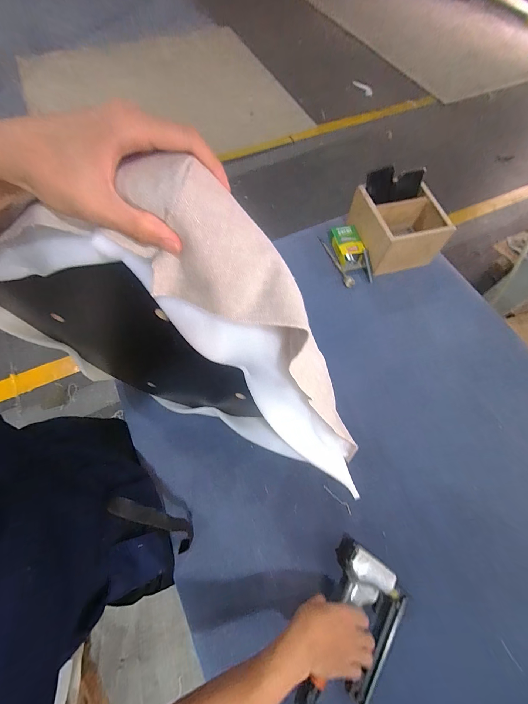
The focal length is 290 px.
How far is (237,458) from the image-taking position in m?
0.65

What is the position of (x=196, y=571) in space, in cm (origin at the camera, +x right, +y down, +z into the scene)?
(-12.8, 41.8, 54.3)

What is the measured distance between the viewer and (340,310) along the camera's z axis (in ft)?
2.51

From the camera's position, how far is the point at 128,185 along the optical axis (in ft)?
0.65

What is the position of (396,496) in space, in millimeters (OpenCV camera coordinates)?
(278, 301, 596)

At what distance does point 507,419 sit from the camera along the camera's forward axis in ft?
2.24

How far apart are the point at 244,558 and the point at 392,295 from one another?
701 millimetres

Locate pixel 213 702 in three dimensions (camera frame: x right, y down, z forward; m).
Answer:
(-0.057, 0.399, 0.325)

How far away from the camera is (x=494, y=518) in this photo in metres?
0.58

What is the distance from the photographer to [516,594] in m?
0.55

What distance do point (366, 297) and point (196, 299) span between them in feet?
2.12

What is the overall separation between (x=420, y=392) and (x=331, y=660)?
0.52 meters

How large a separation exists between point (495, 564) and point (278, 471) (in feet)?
1.54

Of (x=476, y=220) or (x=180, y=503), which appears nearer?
(x=180, y=503)

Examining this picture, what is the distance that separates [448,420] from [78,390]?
1611mm

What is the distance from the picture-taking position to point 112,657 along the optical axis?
40.52 inches

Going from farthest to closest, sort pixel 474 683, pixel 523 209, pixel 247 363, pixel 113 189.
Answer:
pixel 523 209 → pixel 474 683 → pixel 247 363 → pixel 113 189

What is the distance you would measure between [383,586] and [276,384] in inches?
17.58

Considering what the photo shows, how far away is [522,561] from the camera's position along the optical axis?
1.854ft

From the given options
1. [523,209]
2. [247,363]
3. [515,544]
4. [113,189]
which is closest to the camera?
[113,189]

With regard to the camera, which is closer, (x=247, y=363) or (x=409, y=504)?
(x=247, y=363)

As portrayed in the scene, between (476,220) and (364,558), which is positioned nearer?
(364,558)

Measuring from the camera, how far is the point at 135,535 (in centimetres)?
43.2
